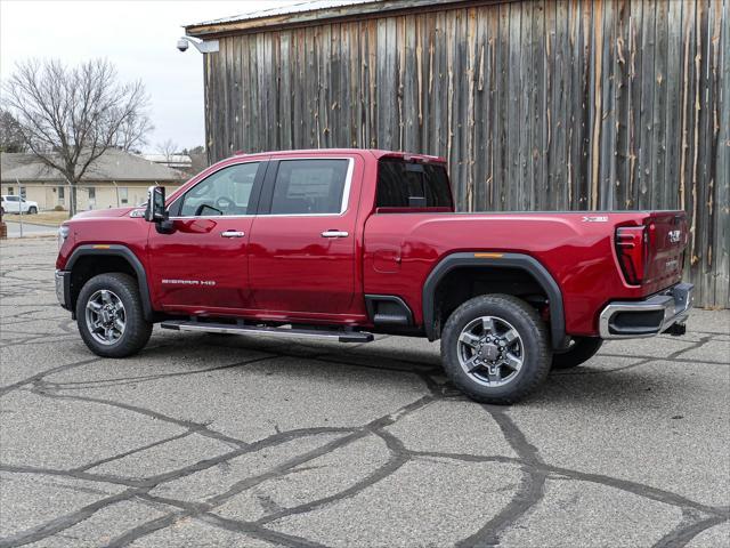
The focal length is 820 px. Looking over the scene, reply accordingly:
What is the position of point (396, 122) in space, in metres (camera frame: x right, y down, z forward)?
(0.49, -2.35, 12.71)

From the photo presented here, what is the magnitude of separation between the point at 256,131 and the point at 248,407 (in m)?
8.85

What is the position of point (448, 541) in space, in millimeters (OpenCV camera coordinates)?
(374, 1192, 3643)

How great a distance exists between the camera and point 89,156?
65.7 metres

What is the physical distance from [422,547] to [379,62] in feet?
33.6

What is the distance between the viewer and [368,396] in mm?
6336

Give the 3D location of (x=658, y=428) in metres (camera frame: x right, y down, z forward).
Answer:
(1.95, 1.03, 5.43)

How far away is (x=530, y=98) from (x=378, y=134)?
2.50 meters

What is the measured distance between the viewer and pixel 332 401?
6176 mm

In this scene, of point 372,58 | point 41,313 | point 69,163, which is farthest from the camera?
point 69,163

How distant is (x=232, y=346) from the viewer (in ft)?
28.0

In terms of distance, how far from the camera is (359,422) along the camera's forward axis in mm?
5570

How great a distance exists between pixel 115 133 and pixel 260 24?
5212 centimetres

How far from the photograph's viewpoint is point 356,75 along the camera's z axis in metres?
13.0

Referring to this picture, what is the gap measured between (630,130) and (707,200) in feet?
4.51

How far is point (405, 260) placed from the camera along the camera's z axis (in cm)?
632

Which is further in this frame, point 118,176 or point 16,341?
point 118,176

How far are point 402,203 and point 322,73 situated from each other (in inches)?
269

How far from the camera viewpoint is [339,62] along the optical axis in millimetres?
13125

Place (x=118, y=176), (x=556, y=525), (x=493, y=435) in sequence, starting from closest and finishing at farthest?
(x=556, y=525), (x=493, y=435), (x=118, y=176)

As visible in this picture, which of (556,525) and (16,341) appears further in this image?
(16,341)

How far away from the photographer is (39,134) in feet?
198

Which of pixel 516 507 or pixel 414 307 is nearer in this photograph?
pixel 516 507
